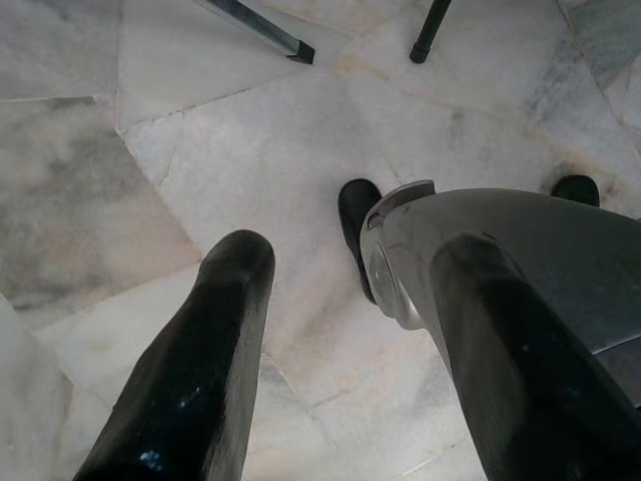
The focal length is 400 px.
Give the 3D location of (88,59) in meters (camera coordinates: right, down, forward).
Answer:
(-0.325, -0.254, 0.556)

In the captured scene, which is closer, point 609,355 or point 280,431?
point 609,355

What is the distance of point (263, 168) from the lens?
58.2 centimetres

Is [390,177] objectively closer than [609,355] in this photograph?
No

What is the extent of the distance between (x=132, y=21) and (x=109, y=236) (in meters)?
0.304

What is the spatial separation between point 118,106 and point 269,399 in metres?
0.491

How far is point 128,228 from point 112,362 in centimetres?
21.4

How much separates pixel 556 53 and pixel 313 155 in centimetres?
36.9

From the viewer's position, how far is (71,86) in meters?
0.563

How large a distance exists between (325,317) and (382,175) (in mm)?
228

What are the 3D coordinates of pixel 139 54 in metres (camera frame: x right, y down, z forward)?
(-0.252, -0.260, 0.554)

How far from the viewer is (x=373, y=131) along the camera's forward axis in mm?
576

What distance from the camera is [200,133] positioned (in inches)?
22.53

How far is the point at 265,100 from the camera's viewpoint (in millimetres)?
566

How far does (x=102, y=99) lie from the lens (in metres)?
0.565

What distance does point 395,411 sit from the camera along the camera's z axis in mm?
642

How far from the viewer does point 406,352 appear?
2.054 feet

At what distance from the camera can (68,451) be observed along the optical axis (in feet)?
2.140

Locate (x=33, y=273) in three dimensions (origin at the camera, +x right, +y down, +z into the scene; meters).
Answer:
(-0.438, 0.047, 0.607)

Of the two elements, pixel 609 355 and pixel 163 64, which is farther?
pixel 163 64

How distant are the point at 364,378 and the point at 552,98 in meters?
0.497
